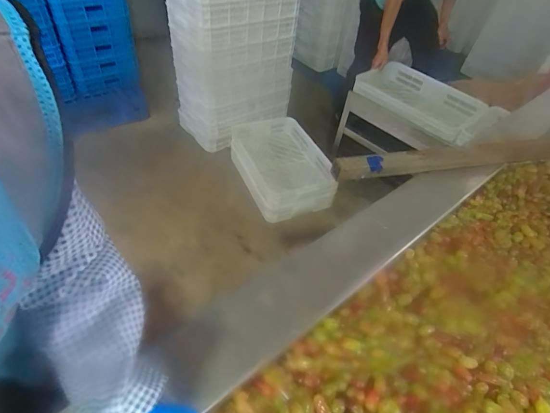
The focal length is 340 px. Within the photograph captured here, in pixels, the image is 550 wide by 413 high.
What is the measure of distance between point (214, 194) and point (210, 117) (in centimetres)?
45.2

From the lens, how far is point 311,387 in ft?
1.661

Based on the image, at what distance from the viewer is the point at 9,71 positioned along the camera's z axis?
0.210m

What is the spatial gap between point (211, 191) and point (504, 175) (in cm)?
136.4

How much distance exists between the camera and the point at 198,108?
195.7 centimetres

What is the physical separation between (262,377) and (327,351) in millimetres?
108

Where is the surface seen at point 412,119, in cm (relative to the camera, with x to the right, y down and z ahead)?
(66.6, -42.0, 164.8)

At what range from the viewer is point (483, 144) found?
0.829 m

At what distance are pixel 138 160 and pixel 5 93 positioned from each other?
6.363 ft

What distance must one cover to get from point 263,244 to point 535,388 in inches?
46.14

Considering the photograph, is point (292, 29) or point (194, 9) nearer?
point (194, 9)

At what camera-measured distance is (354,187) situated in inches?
79.15

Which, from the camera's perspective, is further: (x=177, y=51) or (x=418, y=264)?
(x=177, y=51)

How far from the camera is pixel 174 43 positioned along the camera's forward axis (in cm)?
189.1

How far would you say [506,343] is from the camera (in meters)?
0.579

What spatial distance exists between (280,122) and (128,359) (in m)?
1.825

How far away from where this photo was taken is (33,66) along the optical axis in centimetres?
22.2

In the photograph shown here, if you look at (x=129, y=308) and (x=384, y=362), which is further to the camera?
(x=384, y=362)

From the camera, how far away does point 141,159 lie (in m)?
2.028

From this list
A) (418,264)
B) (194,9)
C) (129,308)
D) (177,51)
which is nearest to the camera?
(129,308)

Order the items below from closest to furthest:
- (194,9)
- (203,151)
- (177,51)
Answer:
(194,9) < (177,51) < (203,151)

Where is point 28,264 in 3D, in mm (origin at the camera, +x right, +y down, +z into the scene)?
(-192, 45, 265)

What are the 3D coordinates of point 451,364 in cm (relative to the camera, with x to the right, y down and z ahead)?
(28.5, 25.5, 54.9)
